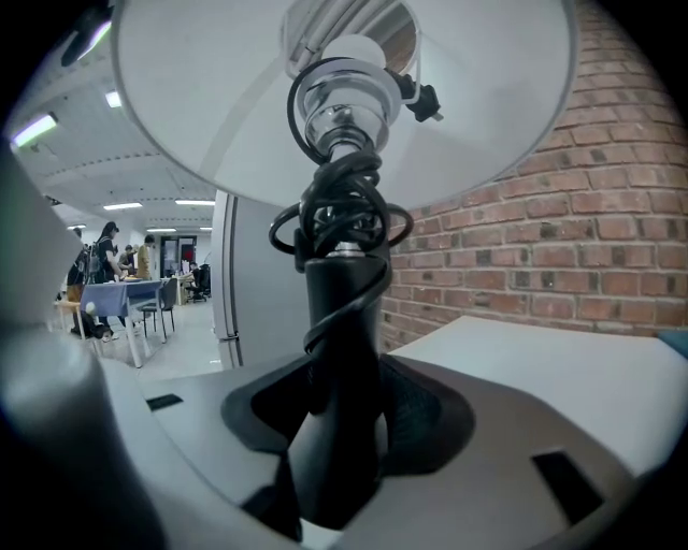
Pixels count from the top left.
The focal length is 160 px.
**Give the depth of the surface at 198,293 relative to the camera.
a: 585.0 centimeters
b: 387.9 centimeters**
b

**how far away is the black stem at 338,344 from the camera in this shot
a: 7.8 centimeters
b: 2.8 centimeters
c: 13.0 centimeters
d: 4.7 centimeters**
a

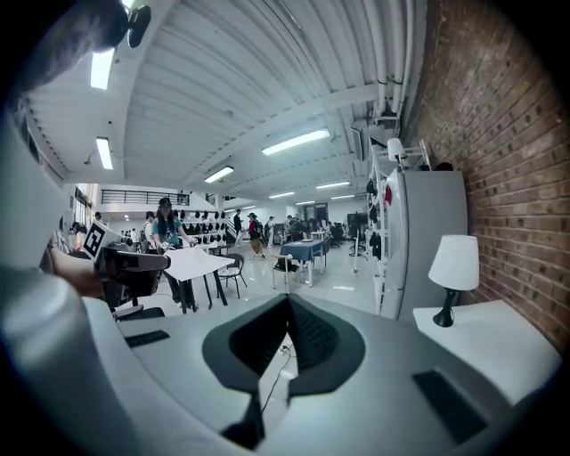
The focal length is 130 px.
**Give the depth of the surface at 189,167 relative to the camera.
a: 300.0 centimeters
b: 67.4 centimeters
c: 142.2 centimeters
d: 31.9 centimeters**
a

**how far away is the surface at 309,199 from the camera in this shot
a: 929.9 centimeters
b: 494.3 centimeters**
b

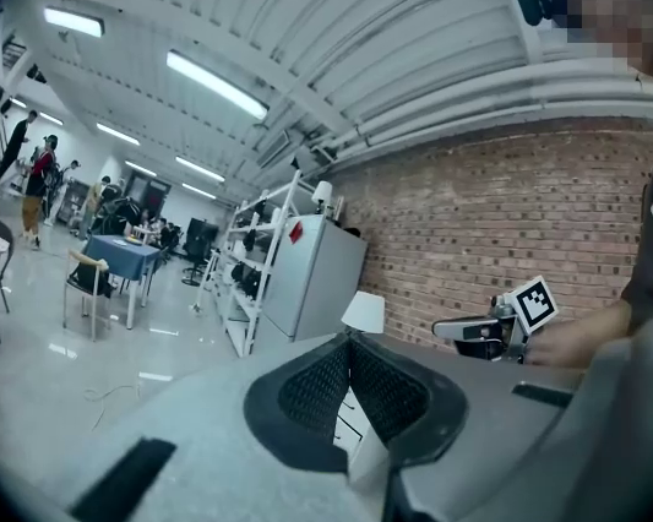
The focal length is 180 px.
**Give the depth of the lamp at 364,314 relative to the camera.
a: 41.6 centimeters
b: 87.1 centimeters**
b

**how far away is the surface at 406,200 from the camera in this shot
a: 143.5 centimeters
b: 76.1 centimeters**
a

